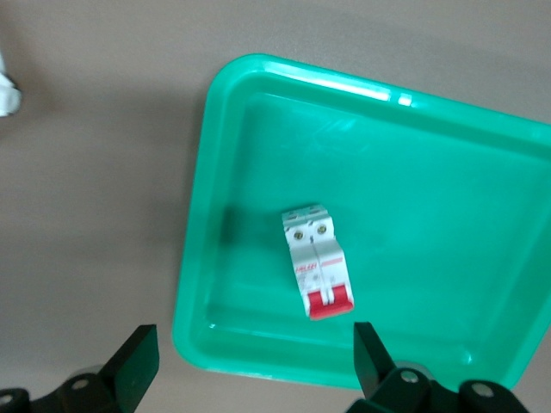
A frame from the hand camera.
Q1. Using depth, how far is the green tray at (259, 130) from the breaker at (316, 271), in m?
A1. 0.116m

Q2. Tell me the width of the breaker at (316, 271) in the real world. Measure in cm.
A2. 3.6cm

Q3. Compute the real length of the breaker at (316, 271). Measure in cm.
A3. 8.6cm

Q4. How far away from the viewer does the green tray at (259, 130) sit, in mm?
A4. 260mm

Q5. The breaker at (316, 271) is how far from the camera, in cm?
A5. 22.8cm

